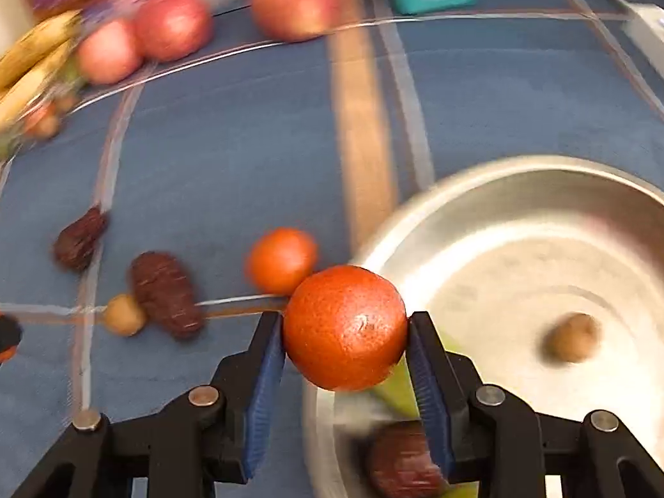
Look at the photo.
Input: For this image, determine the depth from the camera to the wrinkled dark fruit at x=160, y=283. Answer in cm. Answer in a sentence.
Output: In this image, the depth of the wrinkled dark fruit at x=160, y=283 is roughly 19.7 cm.
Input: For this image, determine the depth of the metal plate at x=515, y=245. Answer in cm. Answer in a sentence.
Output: In this image, the depth of the metal plate at x=515, y=245 is roughly 19.6 cm.
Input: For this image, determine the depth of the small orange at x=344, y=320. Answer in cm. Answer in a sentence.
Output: In this image, the depth of the small orange at x=344, y=320 is roughly 10.5 cm.
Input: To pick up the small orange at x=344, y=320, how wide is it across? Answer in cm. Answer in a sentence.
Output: The real-world width of the small orange at x=344, y=320 is close to 3.6 cm.
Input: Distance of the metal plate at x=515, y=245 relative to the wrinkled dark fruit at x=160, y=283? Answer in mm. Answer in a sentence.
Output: The wrinkled dark fruit at x=160, y=283 and the metal plate at x=515, y=245 are 194 mm apart.
